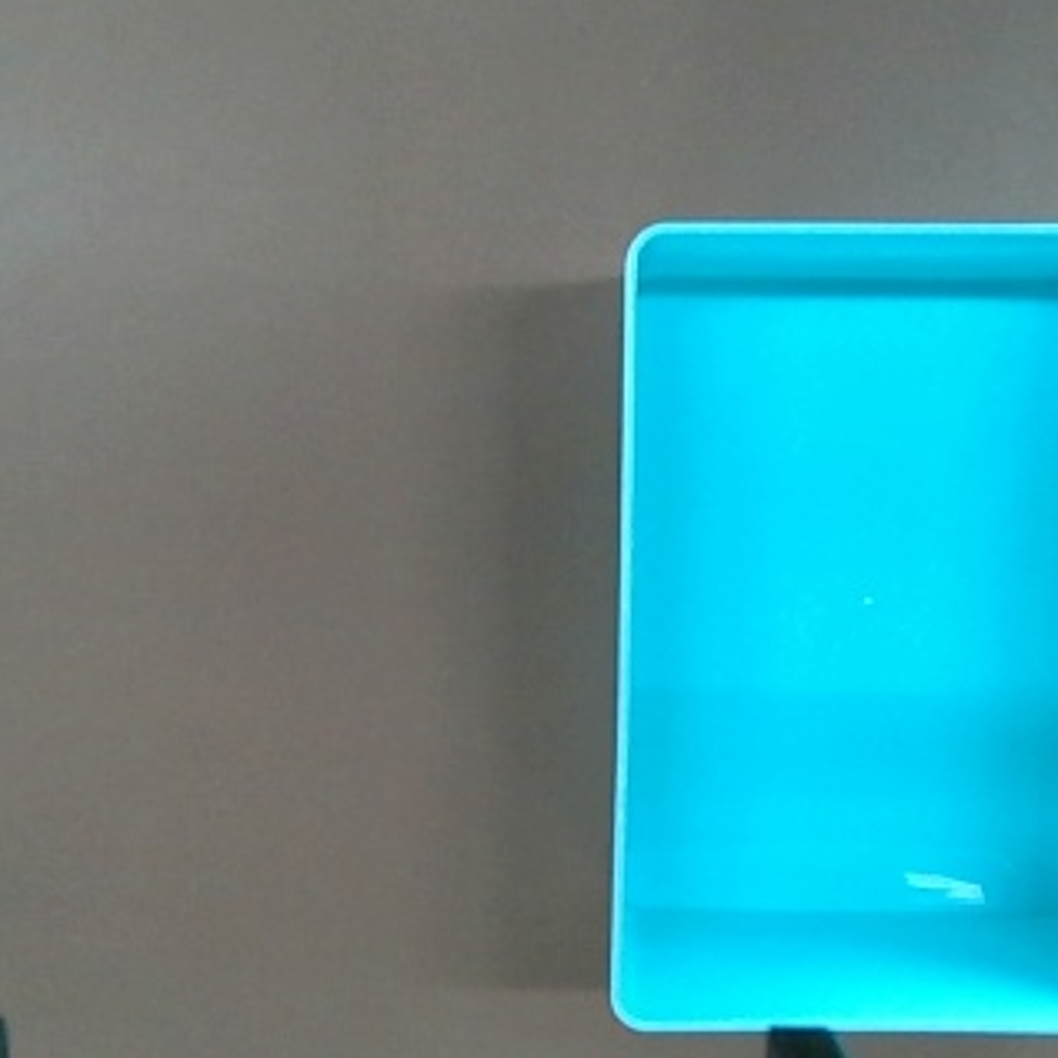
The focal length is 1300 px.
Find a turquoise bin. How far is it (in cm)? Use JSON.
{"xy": [932, 559], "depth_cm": 59.3}
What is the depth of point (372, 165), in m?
0.574
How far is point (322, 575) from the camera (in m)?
0.600
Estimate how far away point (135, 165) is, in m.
0.576
